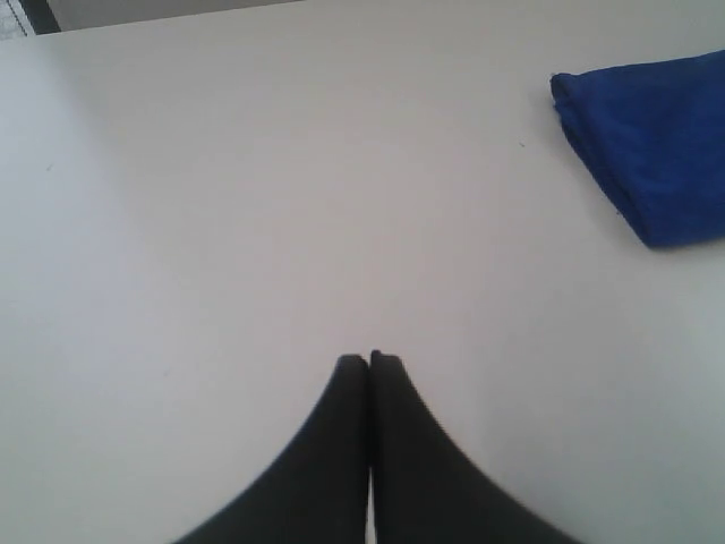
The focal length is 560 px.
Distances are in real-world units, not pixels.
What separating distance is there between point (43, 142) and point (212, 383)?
0.320 m

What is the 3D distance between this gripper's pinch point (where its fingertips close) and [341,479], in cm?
4.8

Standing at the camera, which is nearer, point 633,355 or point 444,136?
point 633,355

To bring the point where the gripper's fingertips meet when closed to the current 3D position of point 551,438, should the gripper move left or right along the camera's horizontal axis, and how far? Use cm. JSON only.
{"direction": "right", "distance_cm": 7.8}

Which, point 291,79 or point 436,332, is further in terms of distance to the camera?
point 291,79

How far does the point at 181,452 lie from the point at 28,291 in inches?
6.29

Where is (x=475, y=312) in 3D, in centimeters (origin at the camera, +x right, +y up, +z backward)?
(6.0, -3.4, -29.0)

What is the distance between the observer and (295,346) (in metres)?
0.282

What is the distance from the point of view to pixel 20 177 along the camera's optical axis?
43.2cm

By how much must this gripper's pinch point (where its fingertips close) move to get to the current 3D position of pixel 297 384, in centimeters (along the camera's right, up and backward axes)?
(-3.2, -3.3, -14.5)

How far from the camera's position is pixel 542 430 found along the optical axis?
23.7cm

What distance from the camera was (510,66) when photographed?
0.504 metres

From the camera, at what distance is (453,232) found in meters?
0.339

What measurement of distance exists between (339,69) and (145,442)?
0.392 m

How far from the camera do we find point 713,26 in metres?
0.519

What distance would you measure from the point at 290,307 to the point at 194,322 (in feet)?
0.171

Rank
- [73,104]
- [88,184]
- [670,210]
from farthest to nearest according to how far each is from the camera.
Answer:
1. [73,104]
2. [88,184]
3. [670,210]

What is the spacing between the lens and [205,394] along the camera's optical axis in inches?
10.44

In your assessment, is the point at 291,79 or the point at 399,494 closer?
the point at 399,494

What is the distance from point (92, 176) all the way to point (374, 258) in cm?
24.0

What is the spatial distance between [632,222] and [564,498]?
0.178m

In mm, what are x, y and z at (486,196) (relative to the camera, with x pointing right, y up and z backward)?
(82, 33, -365)

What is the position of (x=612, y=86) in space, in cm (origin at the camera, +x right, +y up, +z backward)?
(18.6, 11.8, -41.6)

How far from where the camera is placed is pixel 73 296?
32.5 cm

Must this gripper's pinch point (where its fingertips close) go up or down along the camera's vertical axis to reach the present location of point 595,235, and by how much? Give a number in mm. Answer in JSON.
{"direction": "up", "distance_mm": 39}

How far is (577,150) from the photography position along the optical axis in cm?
39.1

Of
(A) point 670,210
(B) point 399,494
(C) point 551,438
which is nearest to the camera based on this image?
(B) point 399,494
